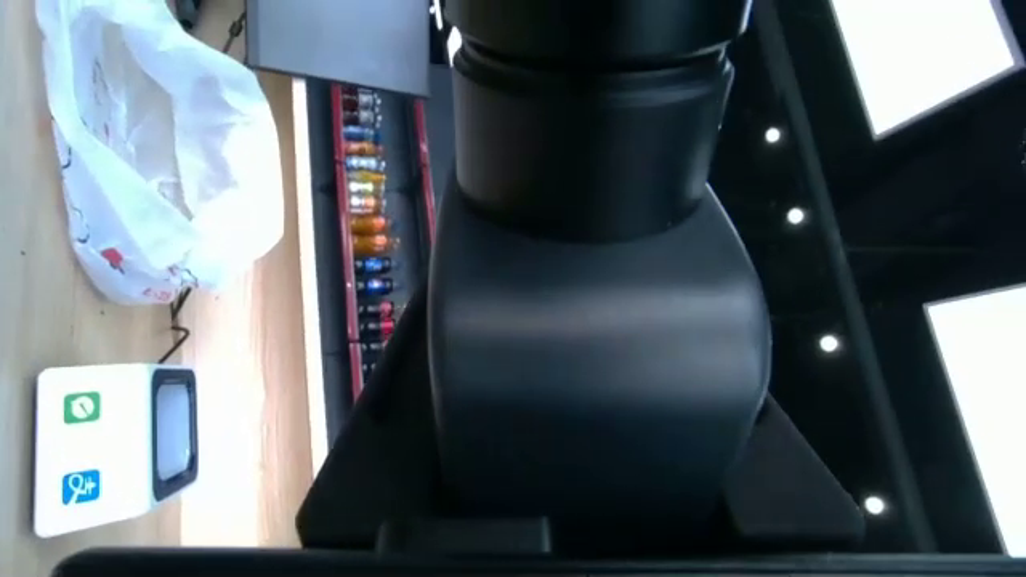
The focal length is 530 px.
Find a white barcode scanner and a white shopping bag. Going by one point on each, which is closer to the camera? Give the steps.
White barcode scanner: at (116, 409), depth ≈ 32.2 cm
White shopping bag: at (165, 135), depth ≈ 58.9 cm
Compare the depths: 32.2 < 58.9
Answer: white barcode scanner
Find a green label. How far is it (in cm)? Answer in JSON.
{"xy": [80, 401], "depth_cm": 31.4}
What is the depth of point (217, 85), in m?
0.600
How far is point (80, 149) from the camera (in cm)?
34.8
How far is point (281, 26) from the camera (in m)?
0.777
